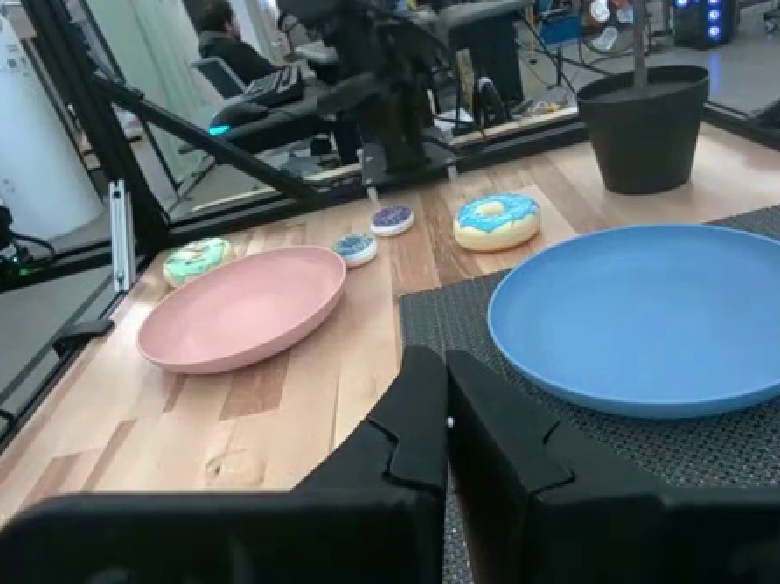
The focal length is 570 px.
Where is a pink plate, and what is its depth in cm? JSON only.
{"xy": [252, 306], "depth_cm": 53.9}
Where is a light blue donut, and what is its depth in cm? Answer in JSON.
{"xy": [520, 207], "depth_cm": 52.9}
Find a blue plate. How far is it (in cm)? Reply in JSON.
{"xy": [660, 320], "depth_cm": 36.1}
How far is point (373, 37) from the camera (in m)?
0.550
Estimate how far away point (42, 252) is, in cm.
82.5
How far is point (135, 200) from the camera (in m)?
0.742
